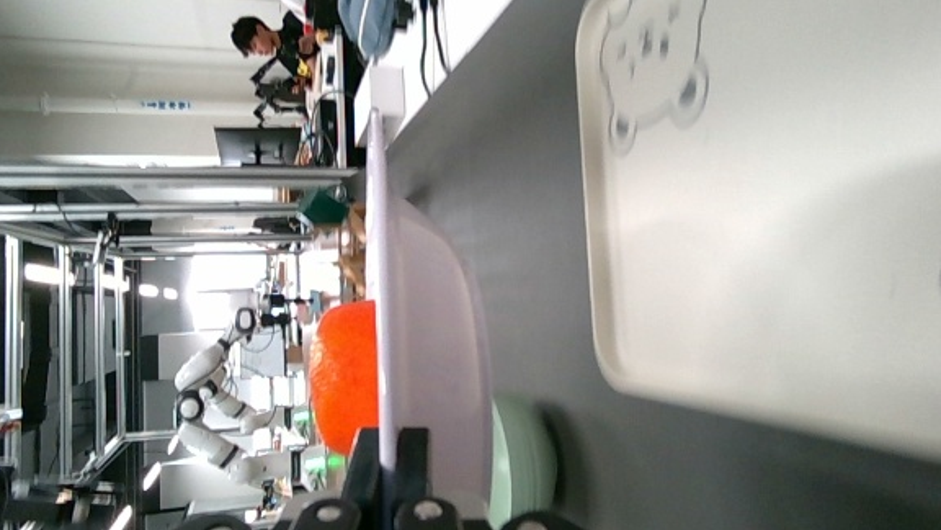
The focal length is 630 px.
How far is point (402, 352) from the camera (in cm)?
16.8
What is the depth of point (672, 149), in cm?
36.7
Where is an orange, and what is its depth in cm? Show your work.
Position in the image: (343, 354)
Opposite edges: (343, 305), (343, 453)
Size in pixels = 453 - 305 = 148 px
Actual size ≈ 5.9 cm
Distance from the camera = focal length · actual size / size in pixels = 630 · 5.9 / 148 = 25.1 cm
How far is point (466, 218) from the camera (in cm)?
76.3
